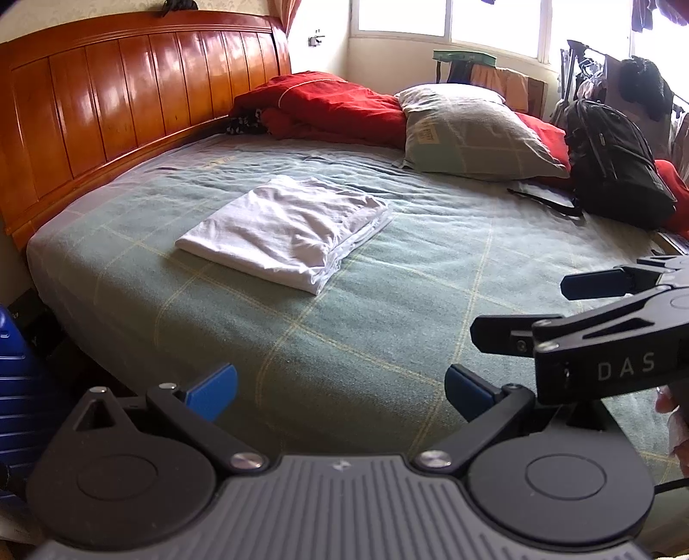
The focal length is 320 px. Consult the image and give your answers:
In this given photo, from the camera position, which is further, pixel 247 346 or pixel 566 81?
pixel 566 81

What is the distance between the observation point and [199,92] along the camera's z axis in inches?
37.09

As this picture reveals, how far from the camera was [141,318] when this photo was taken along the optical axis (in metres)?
0.352

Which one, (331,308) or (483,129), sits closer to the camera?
(331,308)

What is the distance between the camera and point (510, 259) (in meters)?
0.437

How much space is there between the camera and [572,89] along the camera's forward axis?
1328 mm

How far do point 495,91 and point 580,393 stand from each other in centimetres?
201.3

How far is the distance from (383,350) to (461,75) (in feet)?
6.456

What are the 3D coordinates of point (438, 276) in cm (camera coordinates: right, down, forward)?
(12.1, -1.8, 39.1)

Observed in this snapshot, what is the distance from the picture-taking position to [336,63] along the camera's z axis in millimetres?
2062

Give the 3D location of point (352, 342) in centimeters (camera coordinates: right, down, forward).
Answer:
(1.0, 5.0, 31.2)

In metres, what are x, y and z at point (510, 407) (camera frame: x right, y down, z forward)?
(0.047, 0.033, 0.077)

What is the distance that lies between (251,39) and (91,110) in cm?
84.7

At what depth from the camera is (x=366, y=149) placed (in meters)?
0.870

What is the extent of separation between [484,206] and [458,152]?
0.712 feet

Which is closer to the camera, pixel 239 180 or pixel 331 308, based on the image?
pixel 331 308

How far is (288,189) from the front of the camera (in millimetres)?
541

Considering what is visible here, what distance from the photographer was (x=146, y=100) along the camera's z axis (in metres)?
0.751

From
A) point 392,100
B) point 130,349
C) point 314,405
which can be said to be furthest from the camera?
point 392,100

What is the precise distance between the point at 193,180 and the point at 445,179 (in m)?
0.585

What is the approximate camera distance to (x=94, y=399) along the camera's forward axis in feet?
0.232

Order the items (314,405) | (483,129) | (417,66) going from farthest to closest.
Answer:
(417,66) > (483,129) > (314,405)

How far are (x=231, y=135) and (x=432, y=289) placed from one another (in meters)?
1.051
